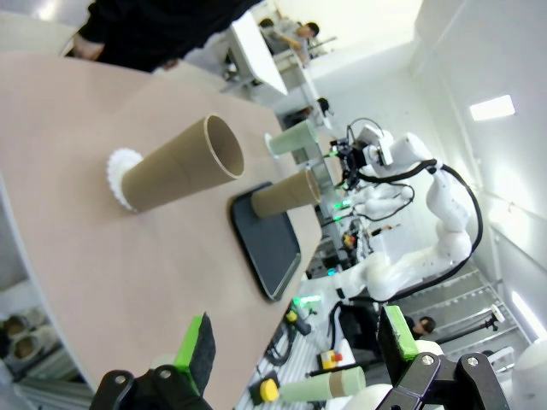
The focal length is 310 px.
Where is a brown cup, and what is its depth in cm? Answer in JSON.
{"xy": [202, 158], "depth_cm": 33.7}
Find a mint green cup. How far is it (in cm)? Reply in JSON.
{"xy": [301, 136], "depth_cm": 101.9}
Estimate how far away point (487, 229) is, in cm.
393.8
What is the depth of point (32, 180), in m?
0.267
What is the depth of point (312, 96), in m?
3.731
